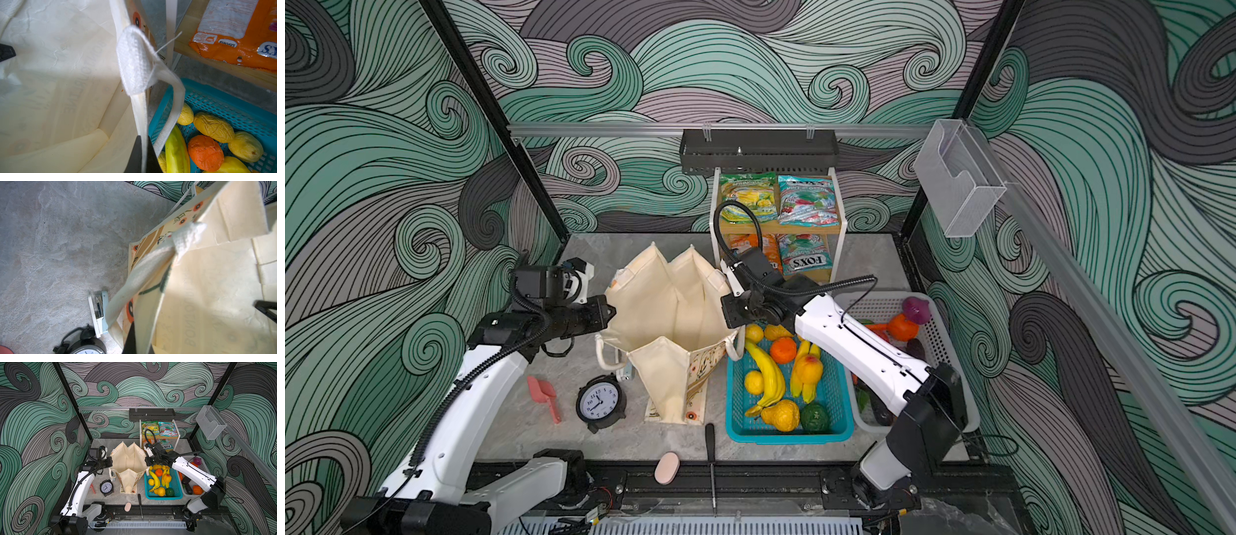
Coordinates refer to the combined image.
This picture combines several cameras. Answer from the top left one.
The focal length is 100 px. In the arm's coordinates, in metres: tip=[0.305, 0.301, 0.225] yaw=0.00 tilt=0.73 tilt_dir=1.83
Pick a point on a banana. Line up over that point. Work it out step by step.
Banana: at (176, 149)
Going straight down, the gripper lands at: (153, 124)
Error right in the image ~ 0.045 m
Error up in the image ~ -0.049 m
Image right, in the arm's axes = (cos(yaw), sin(yaw)) = (cos(0.00), sin(0.00)) = (1.000, 0.000)
Image up, in the arm's axes = (-sin(yaw), cos(yaw)) = (0.000, 1.000)
Move = error right * image right + error up * image up = 0.045 * (1.000, 0.000) + (-0.049) * (0.000, 1.000) = (0.045, -0.049) m
Target = tip + move = (0.305, 0.301) + (0.045, -0.049) = (0.350, 0.252) m
Length of the move = sqrt(0.045**2 + (-0.049)**2) = 0.067 m
Lined up before the move (within 0.02 m)? 0.067 >= 0.02, so no
